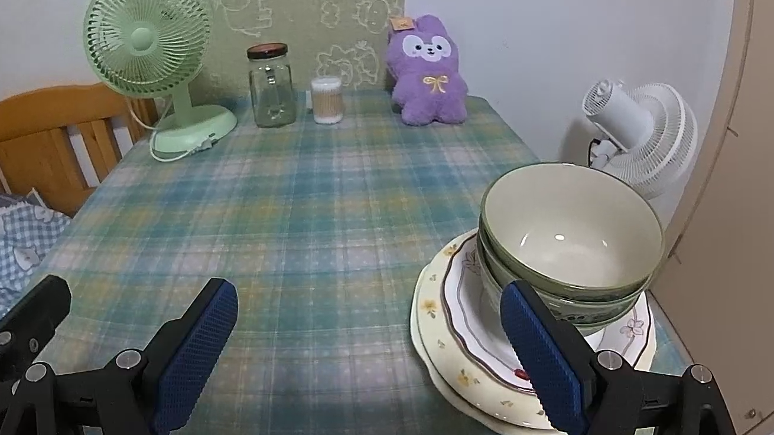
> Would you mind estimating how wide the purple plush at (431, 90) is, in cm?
11.6
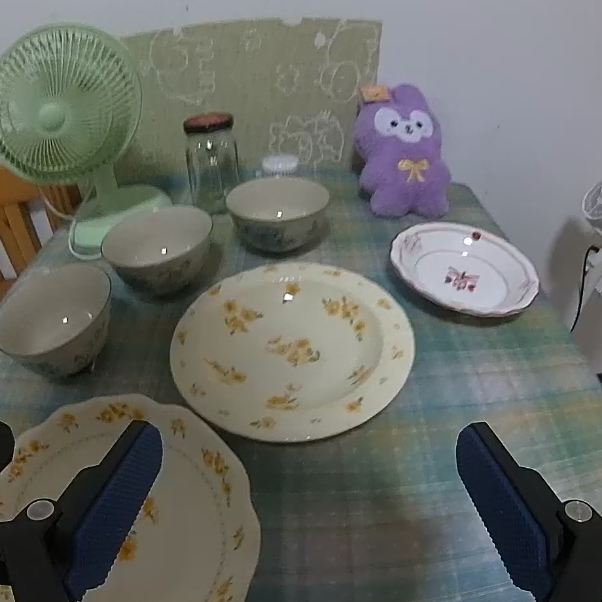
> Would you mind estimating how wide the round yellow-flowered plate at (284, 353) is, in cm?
20.2
